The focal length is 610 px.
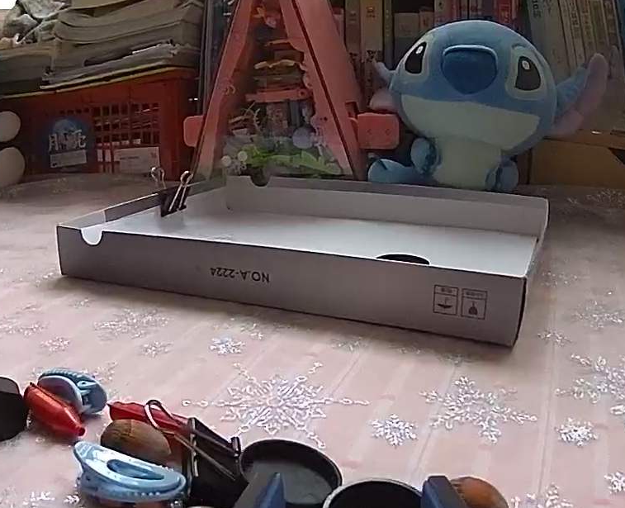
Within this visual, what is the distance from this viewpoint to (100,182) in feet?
2.343

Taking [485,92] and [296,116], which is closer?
[485,92]

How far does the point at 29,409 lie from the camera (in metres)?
0.221

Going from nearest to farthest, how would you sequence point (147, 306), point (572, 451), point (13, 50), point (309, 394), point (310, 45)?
point (572, 451) < point (309, 394) < point (147, 306) < point (310, 45) < point (13, 50)

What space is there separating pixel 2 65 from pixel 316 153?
1.550 ft

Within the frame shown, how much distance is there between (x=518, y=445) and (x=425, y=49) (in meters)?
0.397

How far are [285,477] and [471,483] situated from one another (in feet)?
0.199

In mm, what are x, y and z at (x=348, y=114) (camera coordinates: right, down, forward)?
(32, -132, 572)

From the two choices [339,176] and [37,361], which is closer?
[37,361]

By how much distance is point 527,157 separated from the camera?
0.578 meters

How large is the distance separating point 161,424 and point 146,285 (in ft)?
0.569

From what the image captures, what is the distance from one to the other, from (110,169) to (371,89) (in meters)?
0.336

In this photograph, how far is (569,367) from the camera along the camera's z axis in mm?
267

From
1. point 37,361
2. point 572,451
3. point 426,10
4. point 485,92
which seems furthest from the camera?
point 426,10

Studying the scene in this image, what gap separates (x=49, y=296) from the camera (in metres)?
0.363

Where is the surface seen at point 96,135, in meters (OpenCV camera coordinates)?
(-0.274, -0.156, 0.743)

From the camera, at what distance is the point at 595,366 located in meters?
0.266

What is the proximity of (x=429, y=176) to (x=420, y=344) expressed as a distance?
26.1cm

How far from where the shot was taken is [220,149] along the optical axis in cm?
59.9

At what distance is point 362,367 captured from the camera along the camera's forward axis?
271 millimetres

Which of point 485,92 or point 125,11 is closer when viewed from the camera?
point 485,92

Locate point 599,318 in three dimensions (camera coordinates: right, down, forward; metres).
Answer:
(0.162, 0.033, 0.320)

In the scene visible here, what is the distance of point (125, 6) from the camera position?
672 mm
